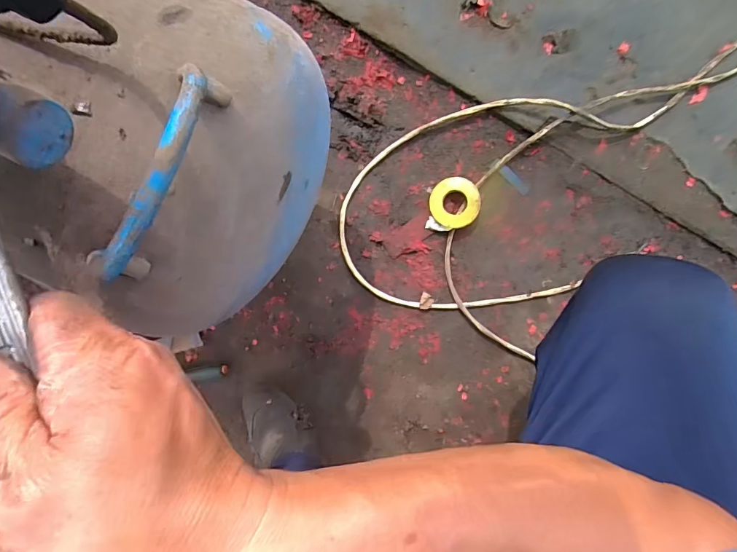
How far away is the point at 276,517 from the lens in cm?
15.7

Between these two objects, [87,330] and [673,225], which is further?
[673,225]

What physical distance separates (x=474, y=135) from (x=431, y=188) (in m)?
0.10

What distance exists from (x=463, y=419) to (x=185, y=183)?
0.53m

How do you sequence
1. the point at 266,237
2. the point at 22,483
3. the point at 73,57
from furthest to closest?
the point at 266,237
the point at 73,57
the point at 22,483

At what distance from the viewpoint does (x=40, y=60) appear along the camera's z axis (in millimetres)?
263

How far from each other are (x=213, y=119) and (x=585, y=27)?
22.98 inches

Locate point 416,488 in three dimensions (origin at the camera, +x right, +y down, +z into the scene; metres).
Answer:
(0.021, 0.092, 0.183)

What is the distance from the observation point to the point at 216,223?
30.6 centimetres

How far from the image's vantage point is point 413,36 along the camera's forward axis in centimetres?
62.0

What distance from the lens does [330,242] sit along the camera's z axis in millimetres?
661

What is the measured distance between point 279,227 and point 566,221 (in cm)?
44.0

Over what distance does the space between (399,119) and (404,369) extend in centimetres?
38.2

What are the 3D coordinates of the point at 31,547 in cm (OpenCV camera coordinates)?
(-9.5, 7.7, 12.4)

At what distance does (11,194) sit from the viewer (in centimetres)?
27.4

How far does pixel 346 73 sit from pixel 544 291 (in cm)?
44.4

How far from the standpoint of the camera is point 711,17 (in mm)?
591

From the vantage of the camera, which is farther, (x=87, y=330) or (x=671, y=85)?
(x=671, y=85)

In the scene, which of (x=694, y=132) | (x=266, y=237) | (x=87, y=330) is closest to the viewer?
(x=87, y=330)

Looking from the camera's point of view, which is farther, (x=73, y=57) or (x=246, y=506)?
(x=73, y=57)

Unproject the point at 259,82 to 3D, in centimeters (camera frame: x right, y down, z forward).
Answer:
(-7.5, -13.4, 29.8)

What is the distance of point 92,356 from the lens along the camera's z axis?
14.3 centimetres

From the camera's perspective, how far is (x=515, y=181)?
0.62m
